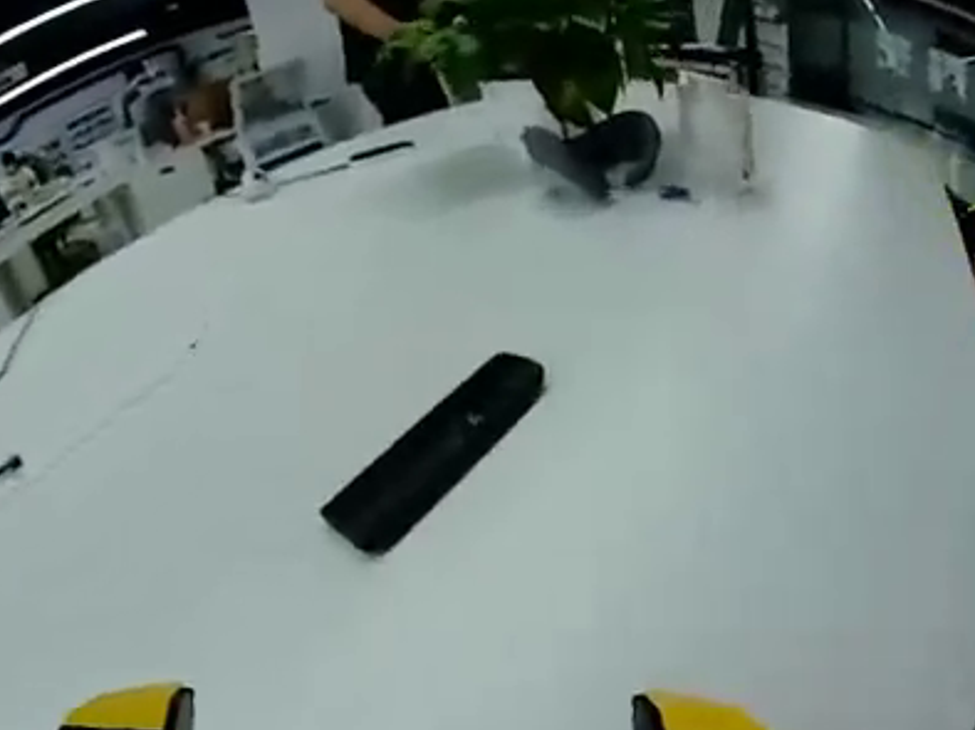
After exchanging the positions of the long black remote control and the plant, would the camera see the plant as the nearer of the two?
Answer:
Yes
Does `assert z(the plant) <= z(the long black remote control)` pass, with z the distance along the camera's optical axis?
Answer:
No
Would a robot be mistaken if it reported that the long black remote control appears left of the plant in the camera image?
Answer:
No
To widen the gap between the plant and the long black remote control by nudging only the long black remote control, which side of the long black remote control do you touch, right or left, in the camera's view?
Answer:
Right
